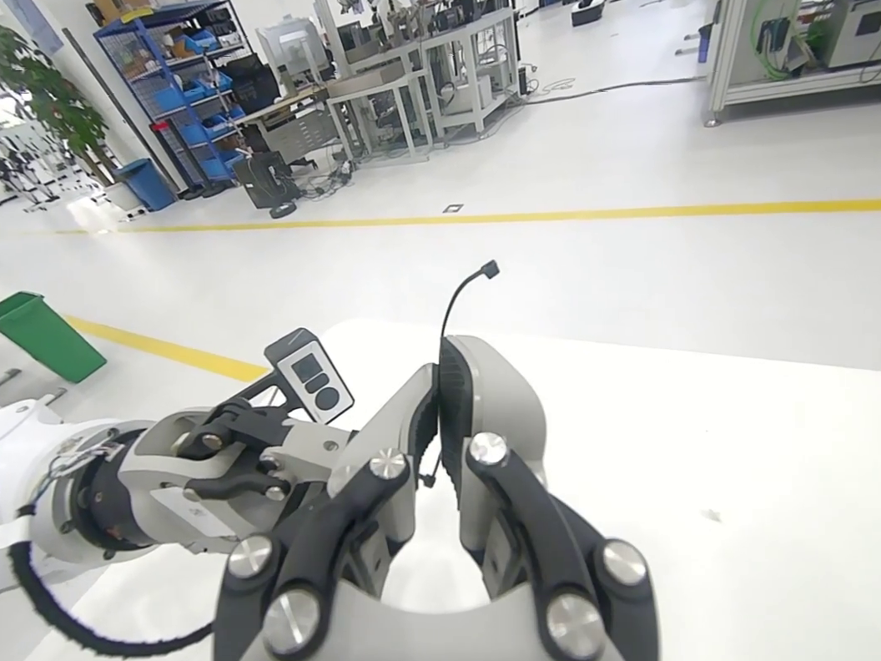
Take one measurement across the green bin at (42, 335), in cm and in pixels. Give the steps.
True size ≈ 25.2 cm
Edge pixels: (30, 355), (57, 314)
Size in pixels = √((57 - 30)² + (355 - 314)²) = 49 px
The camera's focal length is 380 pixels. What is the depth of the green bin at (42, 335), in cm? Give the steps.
Depth = focal length · true size / size in pixels = 380 · 25.2 / 49 = 195.4 cm
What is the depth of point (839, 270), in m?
1.31
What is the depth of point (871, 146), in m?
1.78
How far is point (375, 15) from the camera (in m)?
3.39
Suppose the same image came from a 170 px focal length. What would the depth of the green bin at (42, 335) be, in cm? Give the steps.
Depth = focal length · true size / size in pixels = 170 · 25.2 / 49 = 87.4 cm
